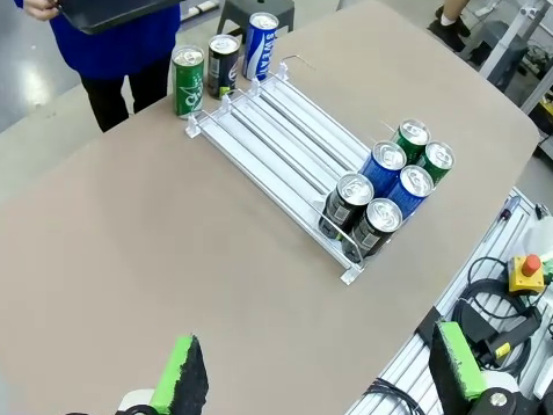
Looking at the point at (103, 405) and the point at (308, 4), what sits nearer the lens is the point at (103, 405).
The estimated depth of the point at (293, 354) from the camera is 22.2 inches.
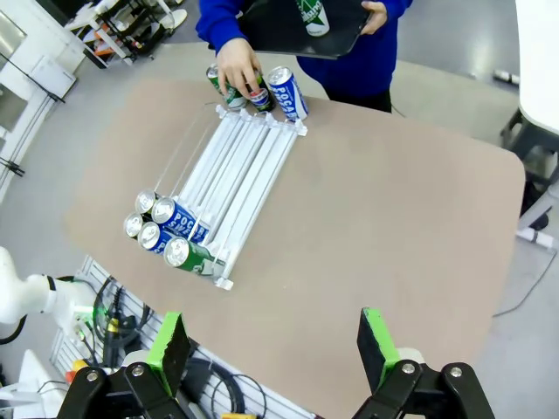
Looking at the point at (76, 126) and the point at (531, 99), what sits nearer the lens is the point at (531, 99).
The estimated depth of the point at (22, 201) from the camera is 105.9 inches.
